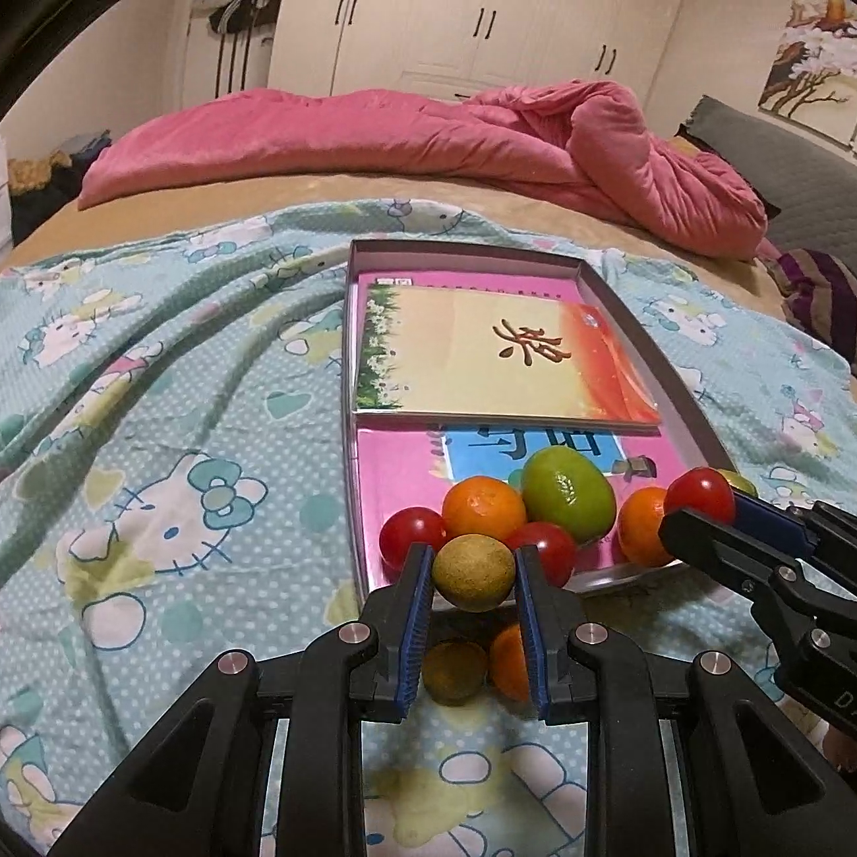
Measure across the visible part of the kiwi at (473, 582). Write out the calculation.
Physical size: about 2.2 cm
Edges: (473, 534), (473, 612)
Apparent size = 612 - 534 = 78 px
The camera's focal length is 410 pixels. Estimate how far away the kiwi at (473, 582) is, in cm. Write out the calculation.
Distance = focal length * physical size / apparent size = 410 * 2.2 / 78 = 11.6 cm
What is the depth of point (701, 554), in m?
0.120
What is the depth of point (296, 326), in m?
0.260
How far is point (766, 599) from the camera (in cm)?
9.6
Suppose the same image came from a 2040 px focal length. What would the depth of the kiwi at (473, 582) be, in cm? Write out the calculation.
Distance = focal length * physical size / apparent size = 2040 * 2.2 / 78 = 57.5 cm
